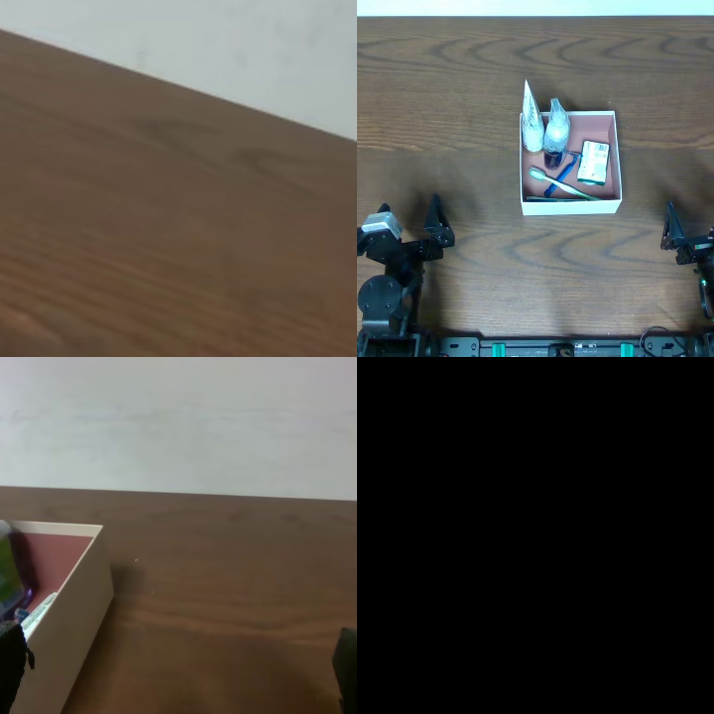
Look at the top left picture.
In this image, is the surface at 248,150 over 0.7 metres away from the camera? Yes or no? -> no
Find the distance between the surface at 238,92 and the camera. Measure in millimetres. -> 619
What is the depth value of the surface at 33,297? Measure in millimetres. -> 340
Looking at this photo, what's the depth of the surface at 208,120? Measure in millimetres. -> 576
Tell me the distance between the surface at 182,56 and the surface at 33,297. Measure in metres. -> 0.331
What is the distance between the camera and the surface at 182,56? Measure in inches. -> 24.0
